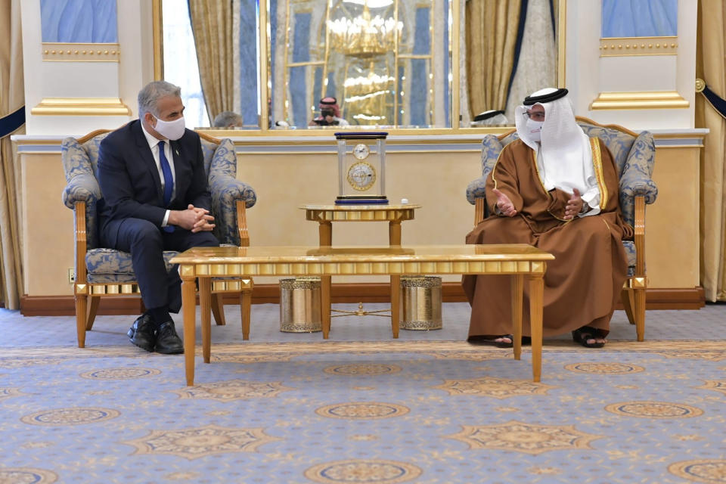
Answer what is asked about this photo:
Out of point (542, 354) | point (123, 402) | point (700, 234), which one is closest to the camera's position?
point (123, 402)

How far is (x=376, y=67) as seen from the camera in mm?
5781

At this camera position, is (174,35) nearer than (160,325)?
No

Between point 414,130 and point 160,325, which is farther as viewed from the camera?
point 414,130

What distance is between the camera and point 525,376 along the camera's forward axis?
10.7ft

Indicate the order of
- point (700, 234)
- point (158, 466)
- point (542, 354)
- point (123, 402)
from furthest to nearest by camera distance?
point (700, 234)
point (542, 354)
point (123, 402)
point (158, 466)

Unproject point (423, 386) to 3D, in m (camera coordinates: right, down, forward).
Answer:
(0.21, 0.51, 3.09)

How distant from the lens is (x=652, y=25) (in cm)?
518

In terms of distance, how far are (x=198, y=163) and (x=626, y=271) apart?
2.12 meters

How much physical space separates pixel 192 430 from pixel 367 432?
0.51 meters

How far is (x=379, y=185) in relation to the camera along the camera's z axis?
4699mm

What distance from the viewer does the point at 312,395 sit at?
296 cm

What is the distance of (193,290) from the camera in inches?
124

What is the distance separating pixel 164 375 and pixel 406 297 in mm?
1594

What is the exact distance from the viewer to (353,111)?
227 inches

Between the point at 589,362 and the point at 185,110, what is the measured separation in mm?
3311

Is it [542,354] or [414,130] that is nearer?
[542,354]

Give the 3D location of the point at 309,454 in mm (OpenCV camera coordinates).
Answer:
(-140, 557, 2291)

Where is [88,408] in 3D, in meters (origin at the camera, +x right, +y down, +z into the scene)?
(-0.88, 0.54, 2.80)

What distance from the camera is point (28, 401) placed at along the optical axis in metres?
2.91

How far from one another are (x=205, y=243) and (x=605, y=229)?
6.07 ft

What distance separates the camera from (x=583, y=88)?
532cm

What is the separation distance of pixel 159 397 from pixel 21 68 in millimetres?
3258
